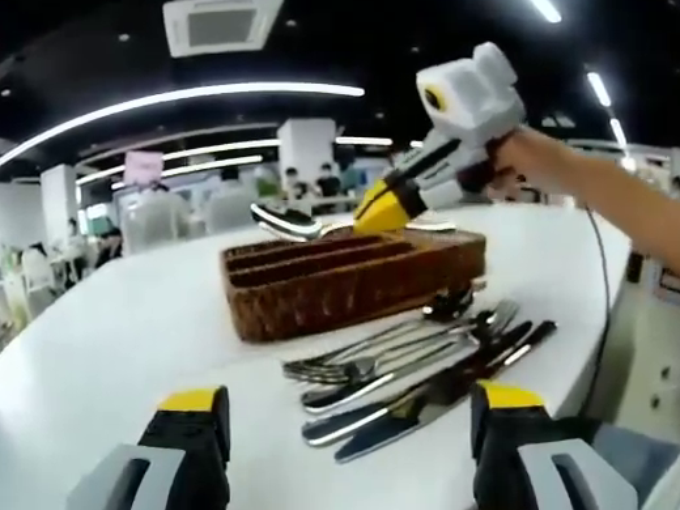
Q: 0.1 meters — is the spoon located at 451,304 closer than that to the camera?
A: No
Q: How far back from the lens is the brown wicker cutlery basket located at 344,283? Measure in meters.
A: ~0.261 meters
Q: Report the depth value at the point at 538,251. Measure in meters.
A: ~0.431 meters
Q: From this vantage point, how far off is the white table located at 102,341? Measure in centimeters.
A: ~22.5 centimeters
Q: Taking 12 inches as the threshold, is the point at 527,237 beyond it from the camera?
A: Yes
